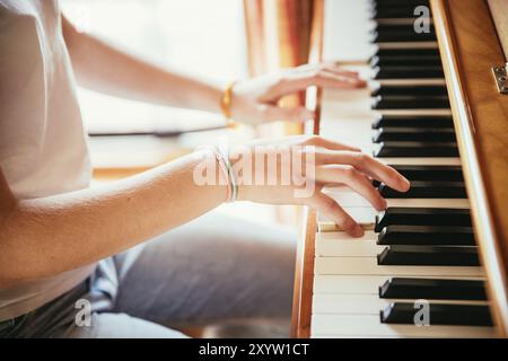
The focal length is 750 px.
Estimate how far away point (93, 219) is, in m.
0.635
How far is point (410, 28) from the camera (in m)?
0.907
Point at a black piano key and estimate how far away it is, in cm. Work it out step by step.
Pixel: (438, 315)
Opposite edges: (381, 313), (490, 316)
Span in the image = √((490 - 381)² + (316 - 313)²) = 109 px
True span ≈ 8.8 cm
Depth = focal length × true span / span in the image = 750 × 8.8 / 109 = 60.6 cm
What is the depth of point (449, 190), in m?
0.705
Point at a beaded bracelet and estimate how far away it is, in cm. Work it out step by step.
Pixel: (230, 173)
Opposite edges: (224, 146), (235, 200)
Span in the image = √((235 - 224)² + (200 - 146)²) = 55 px
True span ≈ 5.1 cm
Depth = focal length × true span / span in the image = 750 × 5.1 / 55 = 69.5 cm
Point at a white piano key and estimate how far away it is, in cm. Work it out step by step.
Pixel: (383, 328)
Opposite edges: (311, 326), (496, 335)
Span in the image = √((496 - 311)² + (335 - 326)²) = 185 px
True span ≈ 15.1 cm
Depth = focal length × true span / span in the image = 750 × 15.1 / 185 = 61.2 cm
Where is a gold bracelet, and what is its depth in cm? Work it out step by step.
Pixel: (227, 104)
Opposite edges: (228, 85), (229, 126)
Span in the image = √((229 - 228)² + (126 - 85)²) = 41 px
True span ≈ 5.2 cm
Depth = focal length × true span / span in the image = 750 × 5.2 / 41 = 95.1 cm
